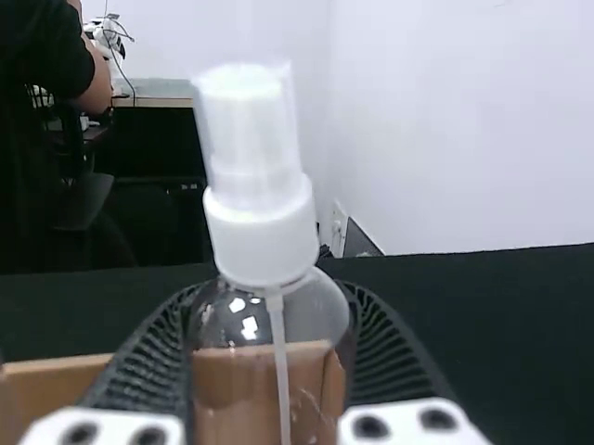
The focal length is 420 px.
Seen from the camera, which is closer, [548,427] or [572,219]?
[548,427]

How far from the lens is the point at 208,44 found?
5.575 ft

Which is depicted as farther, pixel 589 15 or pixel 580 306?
pixel 589 15

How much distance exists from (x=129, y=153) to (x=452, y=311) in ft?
4.752

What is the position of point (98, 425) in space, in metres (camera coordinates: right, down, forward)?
(-0.034, 0.036, 0.074)

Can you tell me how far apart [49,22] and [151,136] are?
2.894ft

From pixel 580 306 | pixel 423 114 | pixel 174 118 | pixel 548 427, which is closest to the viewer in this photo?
pixel 548 427

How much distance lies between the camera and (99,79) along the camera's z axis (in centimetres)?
81.9

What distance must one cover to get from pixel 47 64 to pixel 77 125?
0.265 metres

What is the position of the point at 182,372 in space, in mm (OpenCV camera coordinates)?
(-23, 33, 91)

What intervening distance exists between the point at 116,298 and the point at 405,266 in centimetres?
20.4

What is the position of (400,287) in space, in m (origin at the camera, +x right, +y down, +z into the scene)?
(0.076, 0.049, 0.295)

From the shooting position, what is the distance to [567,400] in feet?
0.695

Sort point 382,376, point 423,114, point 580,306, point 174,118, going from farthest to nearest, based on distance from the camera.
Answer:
1. point 174,118
2. point 423,114
3. point 580,306
4. point 382,376

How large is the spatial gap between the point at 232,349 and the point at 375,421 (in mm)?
39

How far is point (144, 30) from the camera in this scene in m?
1.704

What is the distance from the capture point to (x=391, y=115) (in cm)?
111.0

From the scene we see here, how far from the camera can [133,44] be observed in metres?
1.728

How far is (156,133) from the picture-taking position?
1506 mm

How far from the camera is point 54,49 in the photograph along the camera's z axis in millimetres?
661

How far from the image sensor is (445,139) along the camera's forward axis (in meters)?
0.899

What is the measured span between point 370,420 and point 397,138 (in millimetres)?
1065

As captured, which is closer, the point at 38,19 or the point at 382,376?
the point at 382,376
